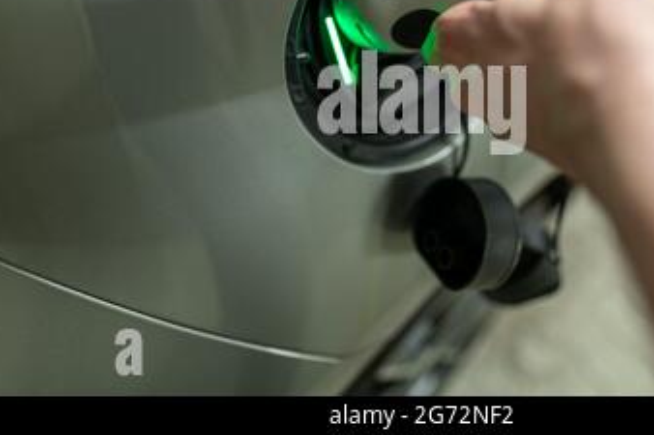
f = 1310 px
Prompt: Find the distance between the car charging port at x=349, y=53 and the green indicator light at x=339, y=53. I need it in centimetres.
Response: 0.8 centimetres.

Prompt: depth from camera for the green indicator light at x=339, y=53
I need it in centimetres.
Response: 79.6 centimetres.

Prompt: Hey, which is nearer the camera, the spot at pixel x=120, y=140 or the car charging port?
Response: The spot at pixel x=120, y=140.

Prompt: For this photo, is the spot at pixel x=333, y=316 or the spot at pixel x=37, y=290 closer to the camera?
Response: The spot at pixel x=37, y=290.

